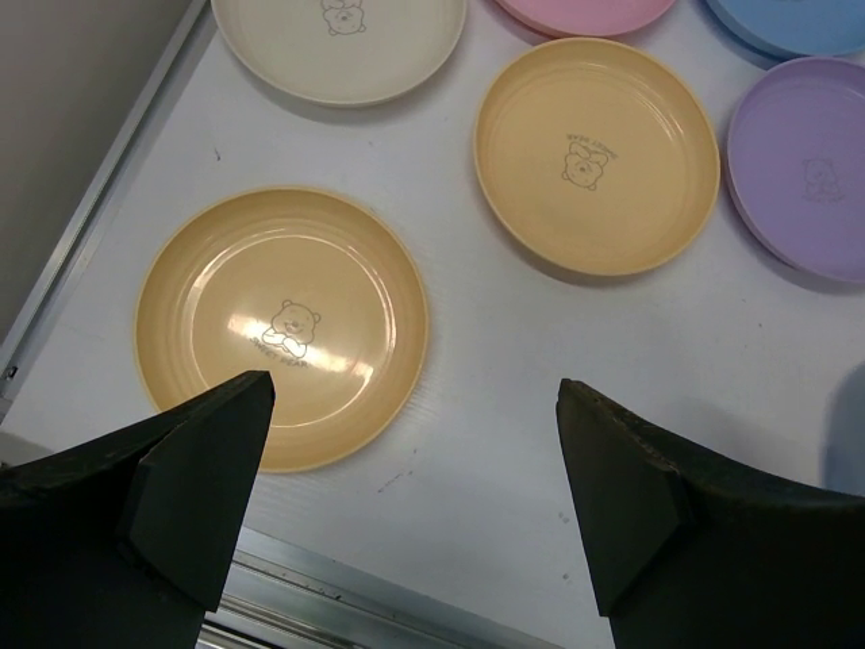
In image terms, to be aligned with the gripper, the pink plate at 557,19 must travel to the left.
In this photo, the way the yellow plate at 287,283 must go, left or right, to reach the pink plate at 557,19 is right.
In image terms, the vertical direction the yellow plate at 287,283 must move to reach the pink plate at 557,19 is up.
